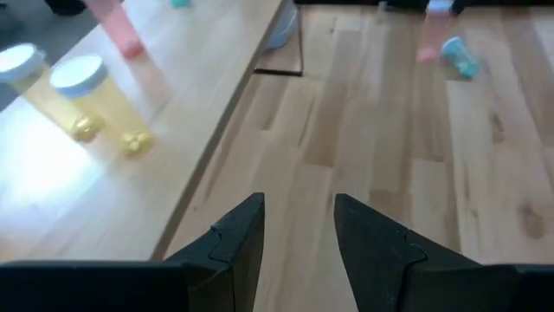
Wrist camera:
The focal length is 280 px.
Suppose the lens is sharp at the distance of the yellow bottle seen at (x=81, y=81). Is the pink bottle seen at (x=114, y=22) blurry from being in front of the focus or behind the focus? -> behind the focus
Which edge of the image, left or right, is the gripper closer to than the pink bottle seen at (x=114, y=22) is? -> right
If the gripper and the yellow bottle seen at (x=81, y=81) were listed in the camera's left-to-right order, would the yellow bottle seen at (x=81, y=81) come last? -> no
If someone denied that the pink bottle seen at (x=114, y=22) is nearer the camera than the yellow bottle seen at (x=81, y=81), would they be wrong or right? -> right
